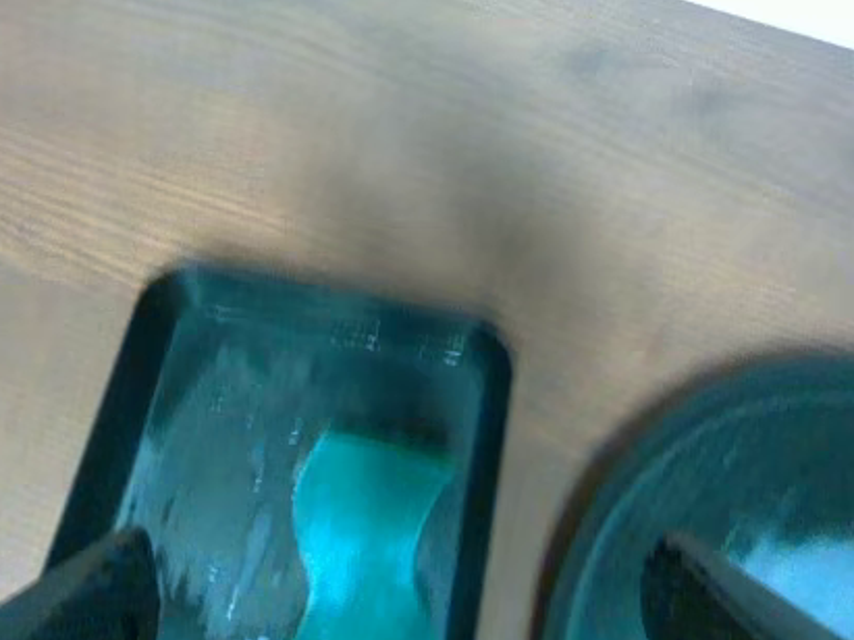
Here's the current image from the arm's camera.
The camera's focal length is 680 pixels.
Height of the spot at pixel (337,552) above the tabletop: 1.1 inches.
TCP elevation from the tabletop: 9.8 inches.
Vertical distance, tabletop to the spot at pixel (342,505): 1.2 inches.
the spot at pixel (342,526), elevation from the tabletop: 1.1 inches.
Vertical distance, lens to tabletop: 13.7 inches.
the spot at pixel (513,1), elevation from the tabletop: 0.0 inches.
